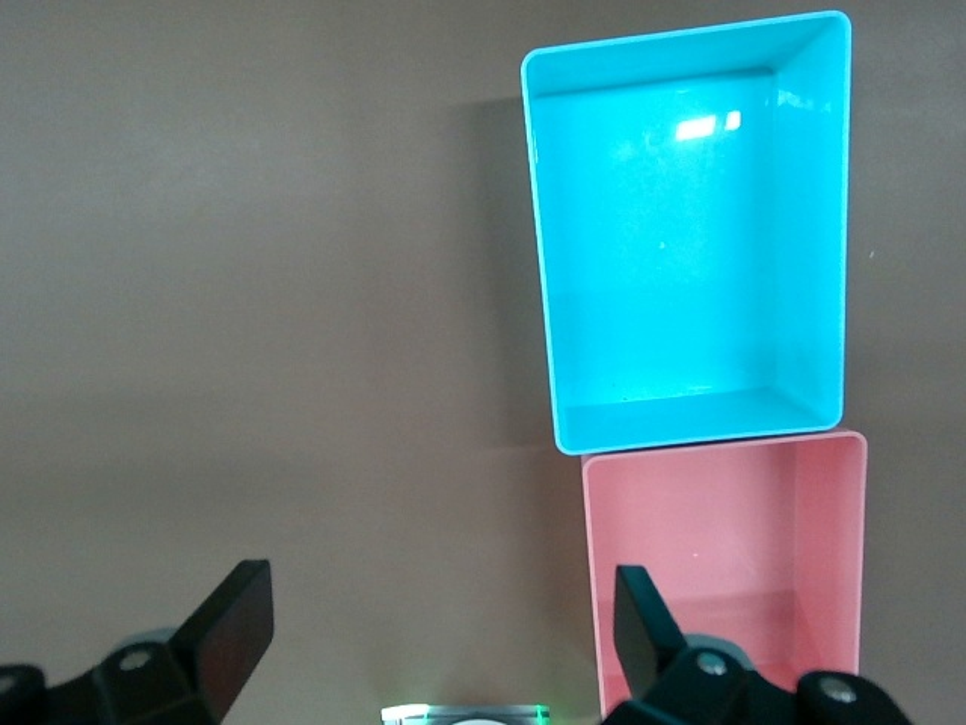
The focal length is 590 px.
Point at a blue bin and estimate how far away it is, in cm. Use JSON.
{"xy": [689, 150], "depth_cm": 53.2}
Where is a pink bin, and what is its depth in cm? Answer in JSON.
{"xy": [743, 529], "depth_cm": 60.7}
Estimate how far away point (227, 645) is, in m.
0.123
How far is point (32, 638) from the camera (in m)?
0.665
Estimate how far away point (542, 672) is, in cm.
65.6
